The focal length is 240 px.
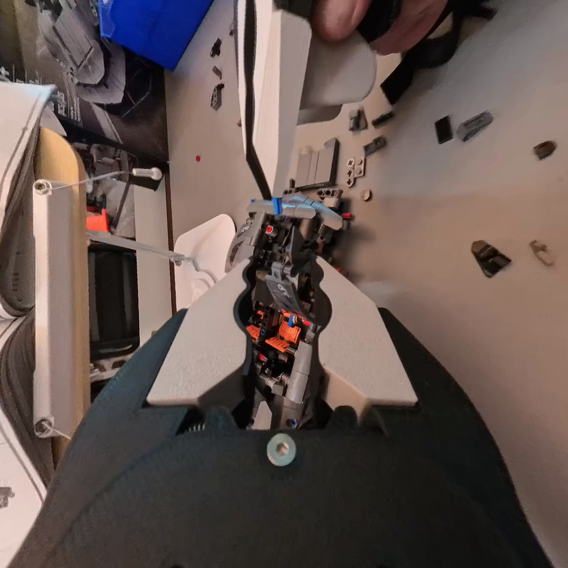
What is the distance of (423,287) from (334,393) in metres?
0.143

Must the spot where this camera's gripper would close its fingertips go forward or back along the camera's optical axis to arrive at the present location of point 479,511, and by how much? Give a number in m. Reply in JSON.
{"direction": "back", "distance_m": 0.110}

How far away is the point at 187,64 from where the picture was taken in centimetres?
39.5

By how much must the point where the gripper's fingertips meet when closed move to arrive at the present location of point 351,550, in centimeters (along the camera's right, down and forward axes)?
(1.0, 5.7, -11.4)

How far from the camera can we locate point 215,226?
33.8cm

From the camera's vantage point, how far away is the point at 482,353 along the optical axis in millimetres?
154

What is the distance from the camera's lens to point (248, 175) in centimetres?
29.8

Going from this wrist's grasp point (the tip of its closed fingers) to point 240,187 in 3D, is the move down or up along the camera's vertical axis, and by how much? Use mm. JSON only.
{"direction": "up", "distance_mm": 110}

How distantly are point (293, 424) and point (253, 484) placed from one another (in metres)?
0.169

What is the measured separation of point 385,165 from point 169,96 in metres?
0.451

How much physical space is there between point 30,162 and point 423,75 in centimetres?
33.2

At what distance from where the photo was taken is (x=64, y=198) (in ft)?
0.690

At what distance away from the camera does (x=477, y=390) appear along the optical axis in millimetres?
156

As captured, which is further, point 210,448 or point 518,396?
point 518,396

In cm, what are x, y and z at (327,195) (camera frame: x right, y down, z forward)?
(3.8, -7.8, 21.1)

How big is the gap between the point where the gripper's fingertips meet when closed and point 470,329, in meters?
0.132

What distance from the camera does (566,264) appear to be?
0.132 metres

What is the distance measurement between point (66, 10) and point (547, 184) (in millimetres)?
606

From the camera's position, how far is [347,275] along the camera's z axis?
21.0cm

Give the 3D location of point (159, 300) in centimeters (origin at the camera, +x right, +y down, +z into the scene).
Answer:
(-24.4, 3.2, 46.5)

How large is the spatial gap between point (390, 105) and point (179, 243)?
347mm

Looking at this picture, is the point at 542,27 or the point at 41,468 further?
the point at 41,468

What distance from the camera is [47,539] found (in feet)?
0.135

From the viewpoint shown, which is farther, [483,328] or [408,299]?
[408,299]

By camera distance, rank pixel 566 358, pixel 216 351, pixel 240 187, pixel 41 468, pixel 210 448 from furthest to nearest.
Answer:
pixel 240 187 → pixel 41 468 → pixel 566 358 → pixel 216 351 → pixel 210 448

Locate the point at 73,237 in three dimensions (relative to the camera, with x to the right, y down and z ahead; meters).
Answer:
(-0.190, -0.042, 0.215)

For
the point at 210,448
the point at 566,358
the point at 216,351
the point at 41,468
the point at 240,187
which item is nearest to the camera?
the point at 210,448
